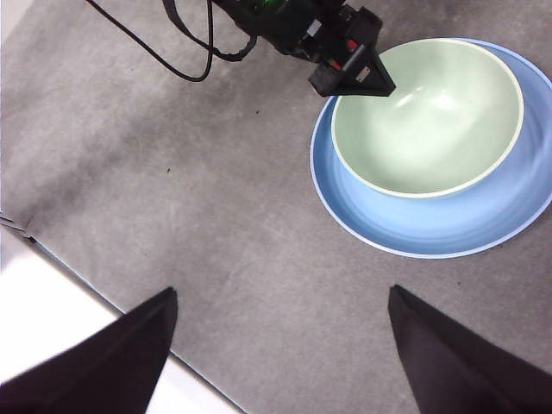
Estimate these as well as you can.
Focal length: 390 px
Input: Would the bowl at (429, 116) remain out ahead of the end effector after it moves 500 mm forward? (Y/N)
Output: N
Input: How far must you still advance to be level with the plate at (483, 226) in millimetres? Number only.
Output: 175
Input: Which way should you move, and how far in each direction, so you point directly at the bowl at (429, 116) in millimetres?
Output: 133 right, 20 up
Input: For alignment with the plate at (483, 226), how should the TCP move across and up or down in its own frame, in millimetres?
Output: 156 right, 54 down
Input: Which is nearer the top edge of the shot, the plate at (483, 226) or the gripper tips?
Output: the plate at (483, 226)
